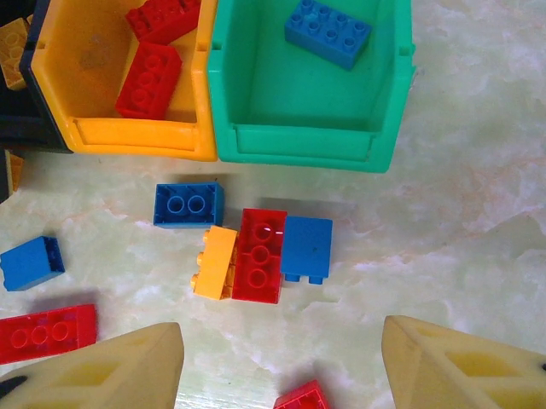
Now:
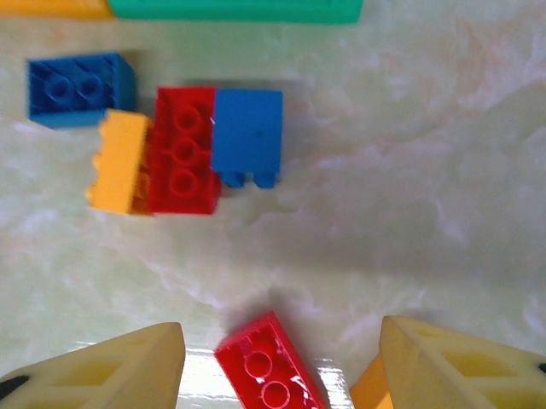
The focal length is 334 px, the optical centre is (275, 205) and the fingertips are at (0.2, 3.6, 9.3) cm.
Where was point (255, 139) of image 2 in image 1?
[312, 252]
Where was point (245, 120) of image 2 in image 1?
[306, 239]
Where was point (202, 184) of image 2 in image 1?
[271, 279]
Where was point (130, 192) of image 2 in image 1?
[221, 283]
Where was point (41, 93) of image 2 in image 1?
[164, 206]
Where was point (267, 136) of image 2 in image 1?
[320, 251]
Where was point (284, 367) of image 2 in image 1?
out of view
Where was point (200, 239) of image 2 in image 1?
[264, 318]
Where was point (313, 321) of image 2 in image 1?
[347, 390]
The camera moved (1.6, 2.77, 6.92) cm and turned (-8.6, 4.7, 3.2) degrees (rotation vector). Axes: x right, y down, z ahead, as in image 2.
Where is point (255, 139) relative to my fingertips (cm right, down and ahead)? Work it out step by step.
Same point in image 1: (312, 252)
Lens distortion: small
Corrected for the turn = (312, 252) rotated by (8.6, -4.7, -3.2) degrees = (285, 200)
Parallax in y = 200 − 139 = 61 px
Pixels from centre = 200 − 205 = -5 px
Depth = (focal length × move down − pixels from centre × move ahead) / parallax = (334 × 2.77 − (-5) × 6.92) / 61 = (925.18 − (-34.6)) / 61 = 959.78 / 61 = 15.7 cm
Right of the camera = (x − centre x) × depth / focal length = (255 − 275) × 15.7 / 334 = -0.9 cm
Down from the camera = (y − centre y) × depth / focal length = (139 − 205) × 15.7 / 334 = -3.1 cm
From the fingertips = (right, down, depth) − fingertips = (-0.9, -3.1, 15.7) − (0.2, 3.6, 9.3) = (-1.1, -6.7, 6.4) cm
Would closing now pinch that exact spot? no
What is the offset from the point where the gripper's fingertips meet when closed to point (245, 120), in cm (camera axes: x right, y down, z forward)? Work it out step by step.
Same point in image 1: (306, 239)
Lens distortion: small
Corrected for the turn = (306, 239) rotated by (8.6, -4.7, -3.2) degrees = (279, 188)
Parallax in y = 188 − 120 = 68 px
Pixels from centre = 188 − 205 = -17 px
Depth = (focal length × move down − pixels from centre × move ahead) / parallax = (334 × 2.77 − (-17) × 6.92) / 68 = (925.18 − (-117.64)) / 68 = 1042.82 / 68 = 15.3 cm
Right of the camera = (x − centre x) × depth / focal length = (245 − 275) × 15.3 / 334 = -1.4 cm
Down from the camera = (y − centre y) × depth / focal length = (120 − 205) × 15.3 / 334 = -3.9 cm
From the fingertips = (right, down, depth) − fingertips = (-1.4, -3.9, 15.3) − (0.2, 3.6, 9.3) = (-1.6, -7.5, 6.0) cm
Would closing now pinch that exact spot? no
